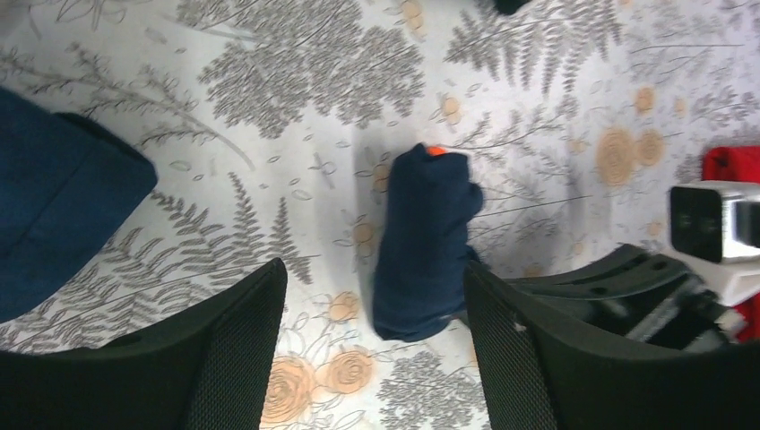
Operator: How wide does the navy fabric @ 434,196 measure (mm)?
Robot: 46
Operator: What's the distance to the red cloth @ 729,163 from the camera position (mm)?
Robot: 326
Operator: Need depth of the navy fabric @ 434,196 from the camera. I need it in mm.
Robot: 175
